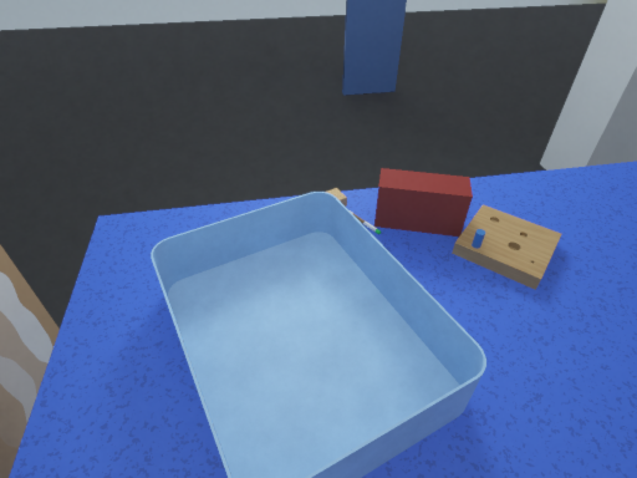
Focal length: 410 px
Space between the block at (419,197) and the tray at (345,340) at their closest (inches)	3.0 inches
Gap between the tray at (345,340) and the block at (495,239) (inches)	5.9 inches
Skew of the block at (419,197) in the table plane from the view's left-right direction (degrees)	11 degrees
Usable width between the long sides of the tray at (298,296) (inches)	10.9 inches
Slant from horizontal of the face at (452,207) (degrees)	90 degrees
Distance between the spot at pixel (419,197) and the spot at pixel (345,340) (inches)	10.5 inches
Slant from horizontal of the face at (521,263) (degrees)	1 degree
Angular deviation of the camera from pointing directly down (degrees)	48 degrees
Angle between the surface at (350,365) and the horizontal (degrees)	0 degrees
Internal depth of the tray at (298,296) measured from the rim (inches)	3.2 inches
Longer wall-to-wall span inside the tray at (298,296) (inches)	14.0 inches
